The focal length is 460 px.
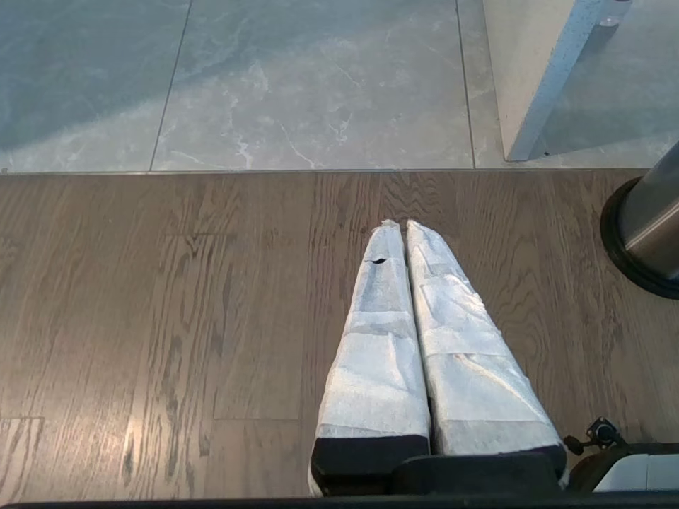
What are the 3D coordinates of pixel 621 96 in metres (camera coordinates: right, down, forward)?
(0.564, -0.317, 0.892)

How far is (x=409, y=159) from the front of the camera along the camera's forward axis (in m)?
0.861

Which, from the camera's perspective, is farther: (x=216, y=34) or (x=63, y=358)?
(x=216, y=34)

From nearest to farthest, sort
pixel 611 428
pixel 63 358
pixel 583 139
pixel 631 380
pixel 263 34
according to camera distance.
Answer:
pixel 611 428
pixel 631 380
pixel 63 358
pixel 583 139
pixel 263 34

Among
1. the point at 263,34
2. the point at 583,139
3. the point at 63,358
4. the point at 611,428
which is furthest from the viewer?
the point at 263,34

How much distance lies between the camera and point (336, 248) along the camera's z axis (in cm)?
79.4

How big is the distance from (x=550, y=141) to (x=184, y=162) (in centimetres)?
69.8

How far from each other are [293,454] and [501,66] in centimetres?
78.3

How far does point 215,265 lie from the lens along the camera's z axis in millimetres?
795

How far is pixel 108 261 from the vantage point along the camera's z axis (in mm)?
812

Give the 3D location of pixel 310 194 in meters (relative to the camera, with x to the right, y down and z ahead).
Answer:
(-0.053, -0.108, 0.841)

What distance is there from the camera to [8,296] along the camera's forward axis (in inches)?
31.39

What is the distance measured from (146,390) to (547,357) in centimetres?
62.1

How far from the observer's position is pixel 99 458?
0.684 m

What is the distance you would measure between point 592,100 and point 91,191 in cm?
98.1

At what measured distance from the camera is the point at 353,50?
989mm

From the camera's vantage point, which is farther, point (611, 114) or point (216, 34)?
point (216, 34)

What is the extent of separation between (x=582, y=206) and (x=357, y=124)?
0.444 m

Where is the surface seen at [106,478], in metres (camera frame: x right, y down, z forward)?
(-0.337, 0.324, 0.673)

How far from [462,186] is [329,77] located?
1.213 feet

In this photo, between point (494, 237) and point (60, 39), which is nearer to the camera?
point (494, 237)

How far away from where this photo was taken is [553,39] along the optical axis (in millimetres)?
602

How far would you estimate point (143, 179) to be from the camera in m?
0.878
